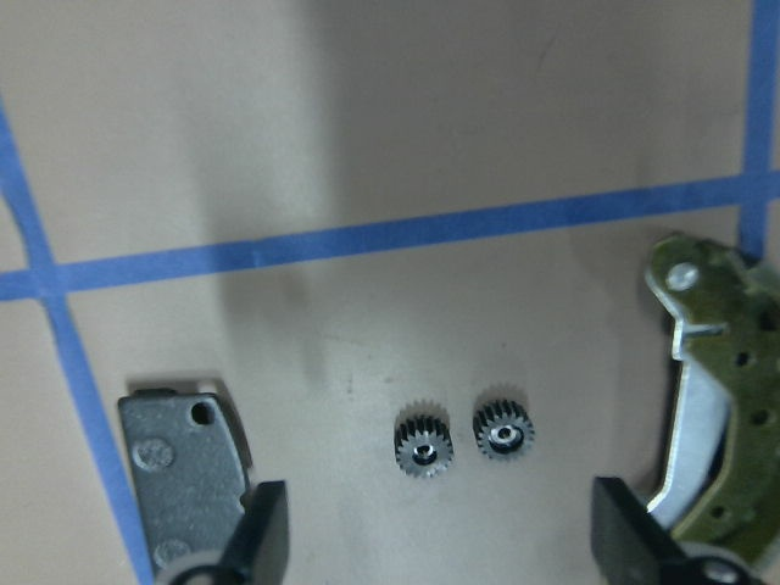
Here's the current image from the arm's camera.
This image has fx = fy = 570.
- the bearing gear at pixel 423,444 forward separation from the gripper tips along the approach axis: 5 centimetres
